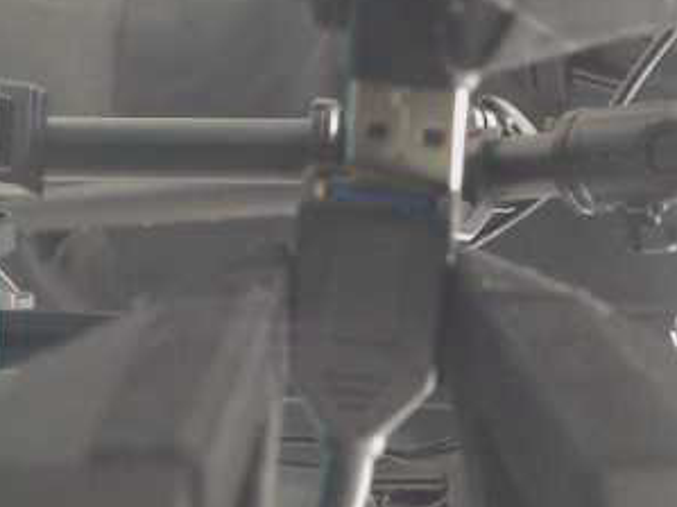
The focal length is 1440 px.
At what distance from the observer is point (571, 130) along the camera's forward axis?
0.51 m

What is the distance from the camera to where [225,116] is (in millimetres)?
859

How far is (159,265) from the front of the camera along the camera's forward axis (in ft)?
2.77

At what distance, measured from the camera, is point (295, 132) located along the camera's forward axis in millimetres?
507

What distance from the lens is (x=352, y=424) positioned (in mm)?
162

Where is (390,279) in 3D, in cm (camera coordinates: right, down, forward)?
(0.6, 0.3, 15.8)

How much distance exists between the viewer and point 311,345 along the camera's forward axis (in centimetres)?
16.0

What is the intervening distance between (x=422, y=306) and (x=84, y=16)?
0.74 metres

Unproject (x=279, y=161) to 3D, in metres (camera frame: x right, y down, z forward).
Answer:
(-0.021, -0.032, 0.505)

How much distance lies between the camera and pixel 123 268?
0.84 m

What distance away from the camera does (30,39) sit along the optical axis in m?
0.85

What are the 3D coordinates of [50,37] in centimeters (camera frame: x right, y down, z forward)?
(-17.2, -12.9, 85.0)

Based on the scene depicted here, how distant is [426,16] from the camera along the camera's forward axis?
16.0 cm
